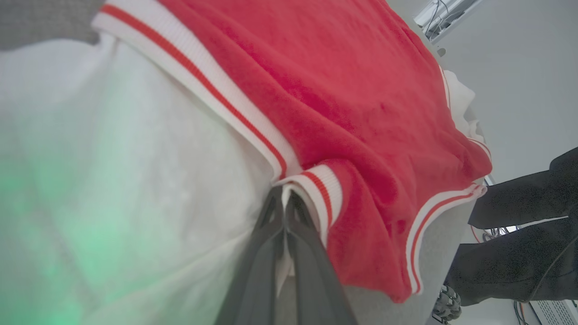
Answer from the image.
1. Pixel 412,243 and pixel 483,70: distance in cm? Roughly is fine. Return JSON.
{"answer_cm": 143}
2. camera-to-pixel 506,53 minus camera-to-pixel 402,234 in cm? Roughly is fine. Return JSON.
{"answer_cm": 86}
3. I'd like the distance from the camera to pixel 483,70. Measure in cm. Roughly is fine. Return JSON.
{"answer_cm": 111}
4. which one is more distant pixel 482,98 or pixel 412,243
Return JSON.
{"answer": "pixel 482,98"}
